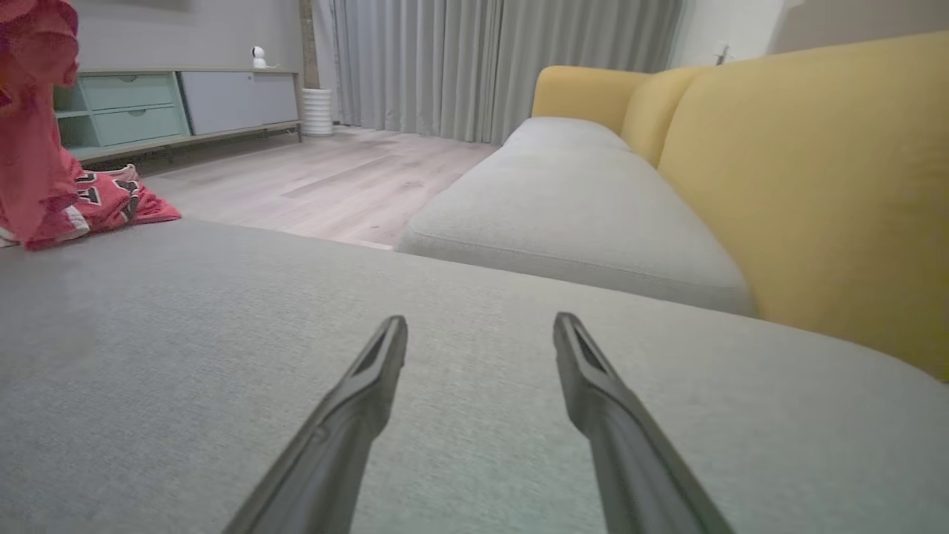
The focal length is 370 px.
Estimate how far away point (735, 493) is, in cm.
18.1
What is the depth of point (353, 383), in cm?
8.4
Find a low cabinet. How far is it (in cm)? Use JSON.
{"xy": [164, 104], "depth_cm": 180.4}
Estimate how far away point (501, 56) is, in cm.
321.7
